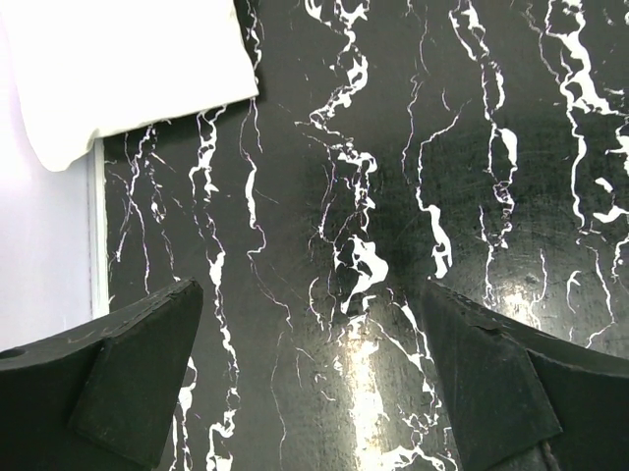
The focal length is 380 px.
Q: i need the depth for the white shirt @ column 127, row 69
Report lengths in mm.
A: approximately 316mm
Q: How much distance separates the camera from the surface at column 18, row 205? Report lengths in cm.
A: approximately 34cm
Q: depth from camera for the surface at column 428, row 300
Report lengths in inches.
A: approximately 6in
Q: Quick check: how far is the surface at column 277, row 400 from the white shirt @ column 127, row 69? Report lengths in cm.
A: approximately 30cm
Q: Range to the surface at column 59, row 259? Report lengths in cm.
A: approximately 37cm
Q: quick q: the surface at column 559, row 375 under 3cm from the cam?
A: no
